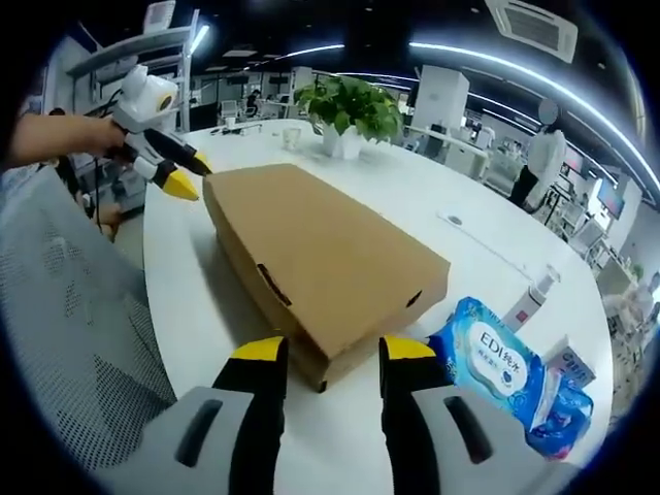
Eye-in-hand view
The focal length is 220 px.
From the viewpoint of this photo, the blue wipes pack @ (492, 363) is 15.5 centimetres away.
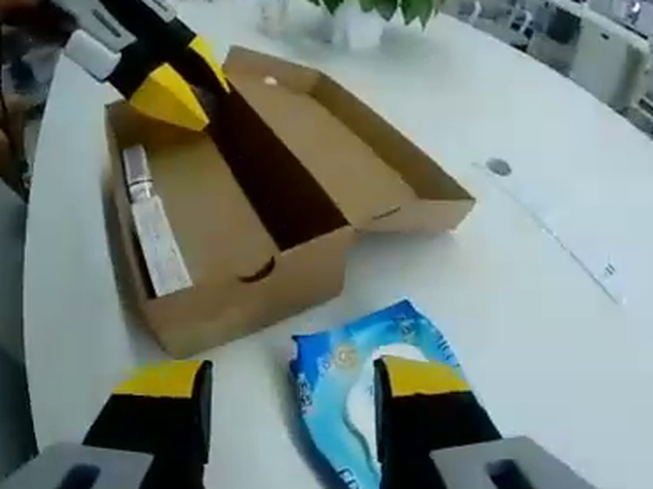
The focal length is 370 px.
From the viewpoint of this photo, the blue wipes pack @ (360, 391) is 23.8 centimetres away.
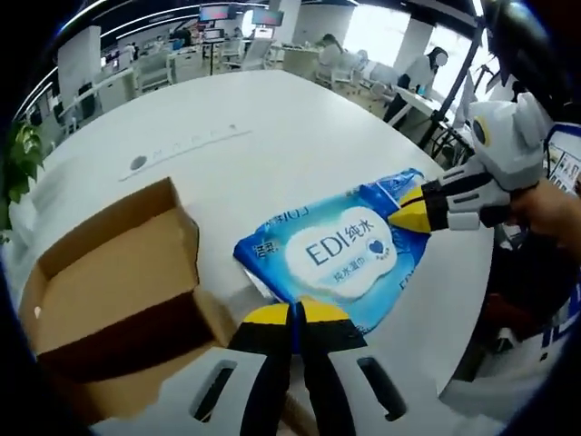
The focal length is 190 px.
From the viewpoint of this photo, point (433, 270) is 23.4 centimetres away.
